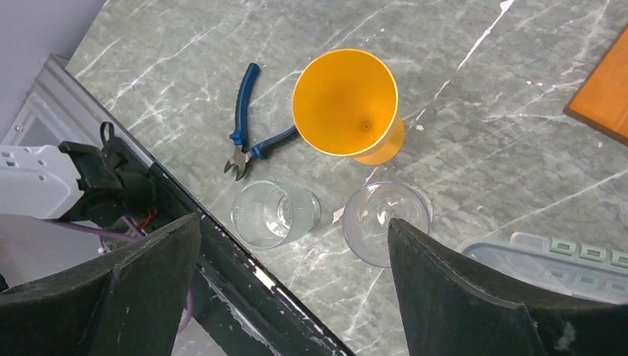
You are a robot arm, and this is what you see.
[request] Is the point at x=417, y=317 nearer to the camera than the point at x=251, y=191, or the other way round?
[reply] the point at x=417, y=317
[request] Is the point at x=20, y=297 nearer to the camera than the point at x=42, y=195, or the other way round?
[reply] the point at x=20, y=297
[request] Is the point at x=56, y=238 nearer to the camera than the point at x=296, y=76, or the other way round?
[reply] the point at x=296, y=76
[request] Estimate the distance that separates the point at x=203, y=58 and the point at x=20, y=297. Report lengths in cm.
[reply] ~49.8 centimetres
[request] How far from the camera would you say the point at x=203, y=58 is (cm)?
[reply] ~51.0 centimetres
